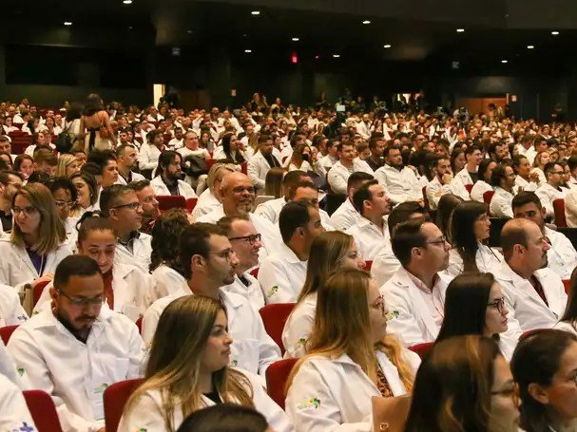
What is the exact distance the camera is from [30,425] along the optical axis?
305 cm

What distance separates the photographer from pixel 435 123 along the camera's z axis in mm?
22432

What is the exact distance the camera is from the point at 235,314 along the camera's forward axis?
4.69 metres

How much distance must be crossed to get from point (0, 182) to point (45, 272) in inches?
72.3

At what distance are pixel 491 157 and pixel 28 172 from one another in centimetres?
603

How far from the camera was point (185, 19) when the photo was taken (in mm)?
23542

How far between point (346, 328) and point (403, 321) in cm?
131

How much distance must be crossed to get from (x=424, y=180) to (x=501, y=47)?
18.2 meters

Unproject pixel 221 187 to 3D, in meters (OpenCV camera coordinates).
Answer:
(-0.46, -0.20, 7.49)

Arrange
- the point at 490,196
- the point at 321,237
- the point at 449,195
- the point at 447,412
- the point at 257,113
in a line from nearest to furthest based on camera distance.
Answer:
1. the point at 447,412
2. the point at 321,237
3. the point at 449,195
4. the point at 490,196
5. the point at 257,113

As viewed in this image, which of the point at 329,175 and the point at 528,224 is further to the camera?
the point at 329,175

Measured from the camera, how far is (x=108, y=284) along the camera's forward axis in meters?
5.70

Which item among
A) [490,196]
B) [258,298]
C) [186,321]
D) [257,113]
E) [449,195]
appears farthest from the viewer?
[257,113]

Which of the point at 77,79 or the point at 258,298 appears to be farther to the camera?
the point at 77,79

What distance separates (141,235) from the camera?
270 inches

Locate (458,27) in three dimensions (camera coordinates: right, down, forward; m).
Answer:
(4.05, -4.51, 25.19)

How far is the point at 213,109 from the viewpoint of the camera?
21.3 metres

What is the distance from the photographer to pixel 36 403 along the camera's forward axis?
336 cm

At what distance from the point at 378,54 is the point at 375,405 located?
29392mm

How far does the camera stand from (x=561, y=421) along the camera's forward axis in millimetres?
2837

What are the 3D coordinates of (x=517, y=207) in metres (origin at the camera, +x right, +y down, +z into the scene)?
(1.48, -0.05, 6.81)

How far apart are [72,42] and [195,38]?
3006mm
